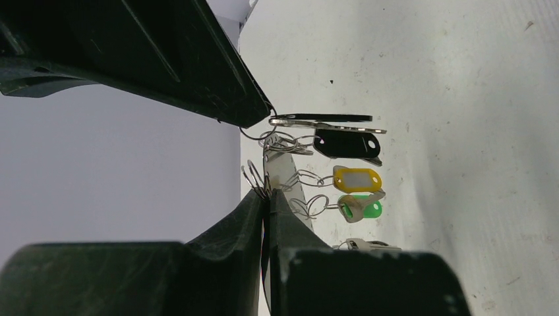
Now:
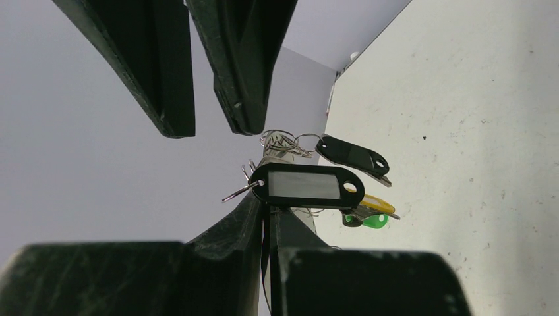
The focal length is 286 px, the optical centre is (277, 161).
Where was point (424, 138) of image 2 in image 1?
[332, 82]
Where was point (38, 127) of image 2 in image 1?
out of view
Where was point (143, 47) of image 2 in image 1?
moved
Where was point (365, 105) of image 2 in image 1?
[272, 56]
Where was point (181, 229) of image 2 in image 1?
[106, 234]
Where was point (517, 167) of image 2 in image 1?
[416, 98]
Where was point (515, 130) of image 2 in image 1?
[409, 59]
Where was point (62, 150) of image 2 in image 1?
out of view
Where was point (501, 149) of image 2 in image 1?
[400, 82]
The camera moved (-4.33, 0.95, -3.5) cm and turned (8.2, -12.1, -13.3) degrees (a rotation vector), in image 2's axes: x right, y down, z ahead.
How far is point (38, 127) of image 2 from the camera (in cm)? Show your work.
Same point in image 1: out of view, so can't triangulate
Depth ≈ 66.6 cm
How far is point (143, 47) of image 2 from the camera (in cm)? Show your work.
Same point in image 1: it moved, so can't triangulate
Depth ≈ 10.1 cm
